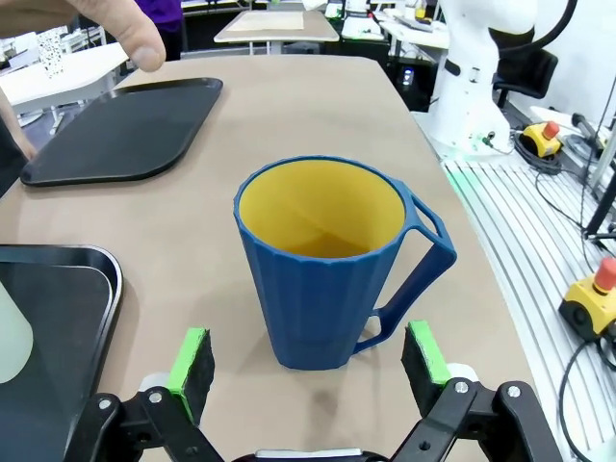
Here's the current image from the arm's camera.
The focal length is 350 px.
The mug at pixel (327, 265) or the point at (472, 233), farther from camera? Use a full sentence. Of the mug at pixel (327, 265) and the point at (472, 233), the camera is farther from the point at (472, 233).
Give me the depth of the point at (87, 58). Measure in centimeters. Use a full sentence. In camera coordinates, the point at (87, 58) has a depth of 98.0 cm.
Please report the distance between the lens and the point at (420, 338). Measure in centimeters. Use a full sentence. From the viewpoint of this photo, the point at (420, 338) is 11.9 cm away.
the depth at the point at (547, 280), in centimeters? Use a full sentence. The point at (547, 280) appears at a camera distance of 45.0 cm.
As seen in the photo, which lies farther from the camera: the point at (300, 131) or the point at (422, 171)? Use a full sentence. Between the point at (300, 131) and the point at (422, 171), the more distant from the lens is the point at (300, 131).
Please tell me the depth of the point at (151, 206) as seen from the camera. Measure in centimeters. Use a full sentence. The depth of the point at (151, 206) is 33.6 cm.
